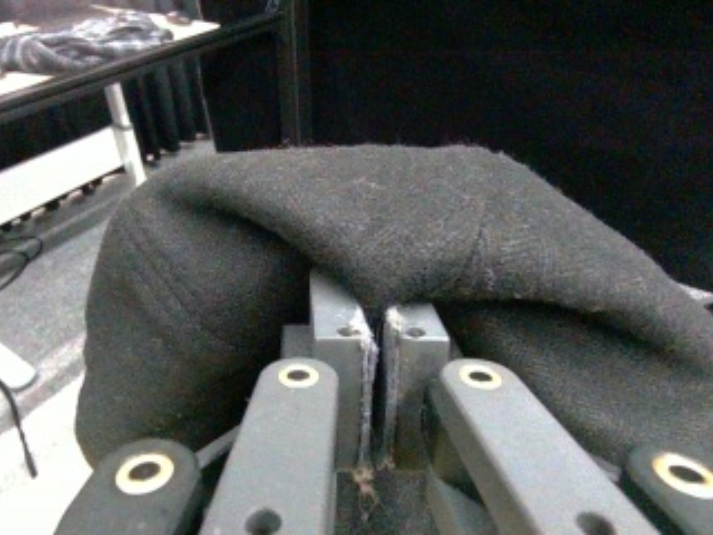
camera to the cloth @ [424, 244] distance pls
Use meters. No need to be exact.
Answer:
approx. 0.09 m
From where this photo was taken, how far away is the spot at pixel [70, 134], in meters? No need to be exact.
Answer:
approx. 1.77 m
Ranking the spot at pixel [555, 63] and the spot at pixel [250, 101] by distance from the camera, which comes out farther?
Answer:
the spot at pixel [250, 101]
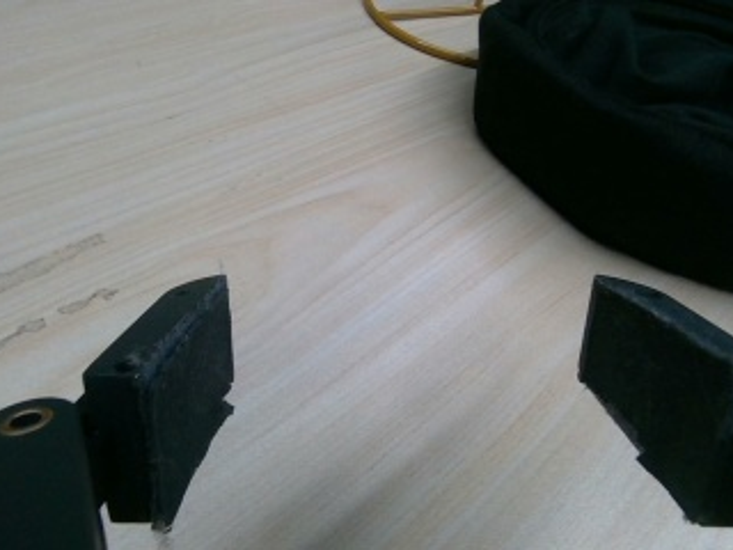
camera to the cap @ [681, 127] distance pls
Use meters. No need to be exact.
Answer:
approx. 0.18 m
From where this photo was taken, how far away is the spot at pixel [209, 528], in meters? No need to be exact.
Answer:
approx. 0.13 m
Ranking the spot at pixel [218, 372] and the spot at pixel [308, 266] by distance from the camera, which comes out farther?
Answer:
the spot at pixel [308, 266]
